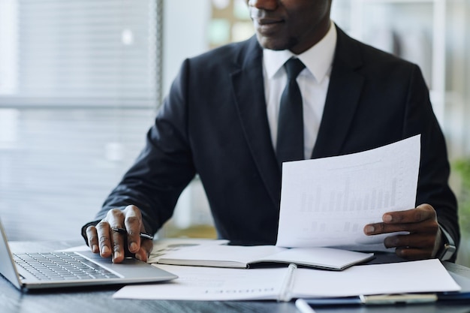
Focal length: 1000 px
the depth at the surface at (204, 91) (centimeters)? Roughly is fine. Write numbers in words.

Two hundred twenty-three centimetres

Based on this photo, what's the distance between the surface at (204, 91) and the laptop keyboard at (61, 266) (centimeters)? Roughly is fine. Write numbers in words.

Seventy-five centimetres

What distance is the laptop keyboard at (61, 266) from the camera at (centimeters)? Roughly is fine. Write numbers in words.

One hundred fifty-nine centimetres

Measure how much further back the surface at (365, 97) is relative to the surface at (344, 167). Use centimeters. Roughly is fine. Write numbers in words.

Fifty-one centimetres

